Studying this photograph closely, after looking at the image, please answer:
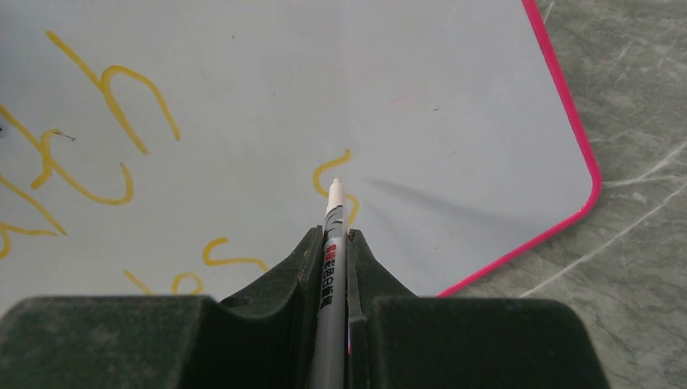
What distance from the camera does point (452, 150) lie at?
0.210 m

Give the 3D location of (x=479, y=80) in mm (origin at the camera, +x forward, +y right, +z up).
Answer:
(193, 71, 62)

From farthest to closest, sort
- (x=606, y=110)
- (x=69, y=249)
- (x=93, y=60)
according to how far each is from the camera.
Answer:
(x=606, y=110) → (x=69, y=249) → (x=93, y=60)

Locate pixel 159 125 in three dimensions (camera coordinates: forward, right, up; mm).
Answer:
(186, -102, 36)

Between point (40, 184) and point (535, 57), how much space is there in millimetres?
281

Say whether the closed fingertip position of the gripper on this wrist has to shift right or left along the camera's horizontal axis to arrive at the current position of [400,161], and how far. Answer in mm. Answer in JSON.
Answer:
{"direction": "right", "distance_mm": 36}

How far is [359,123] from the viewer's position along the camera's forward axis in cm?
19.8

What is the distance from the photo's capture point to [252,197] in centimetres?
20.9

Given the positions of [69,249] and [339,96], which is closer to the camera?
[339,96]

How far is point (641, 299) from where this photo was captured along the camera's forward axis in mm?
231

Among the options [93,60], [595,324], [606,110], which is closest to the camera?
[93,60]

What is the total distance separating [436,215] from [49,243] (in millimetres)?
237

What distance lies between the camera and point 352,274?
9.6 centimetres

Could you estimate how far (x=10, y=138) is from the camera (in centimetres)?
18.1

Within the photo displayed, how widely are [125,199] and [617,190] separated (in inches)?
12.83

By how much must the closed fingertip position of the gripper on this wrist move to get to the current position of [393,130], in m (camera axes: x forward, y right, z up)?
(0.052, 0.030, 0.055)

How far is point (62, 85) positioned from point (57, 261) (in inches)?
4.30

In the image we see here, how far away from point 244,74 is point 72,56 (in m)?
0.081

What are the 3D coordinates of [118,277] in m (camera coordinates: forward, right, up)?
(0.222, -0.148, -0.054)

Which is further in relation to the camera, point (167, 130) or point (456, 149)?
point (456, 149)

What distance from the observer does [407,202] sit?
22.2cm

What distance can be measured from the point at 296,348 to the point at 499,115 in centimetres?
17.9

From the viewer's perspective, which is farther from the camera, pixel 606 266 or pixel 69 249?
pixel 606 266

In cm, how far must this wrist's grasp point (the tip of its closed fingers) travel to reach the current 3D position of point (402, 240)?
9.5

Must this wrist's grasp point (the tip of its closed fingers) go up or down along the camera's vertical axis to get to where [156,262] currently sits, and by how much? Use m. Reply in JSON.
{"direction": "down", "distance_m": 0.025}

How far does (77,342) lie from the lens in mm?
32

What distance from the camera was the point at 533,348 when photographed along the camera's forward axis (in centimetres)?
3.1
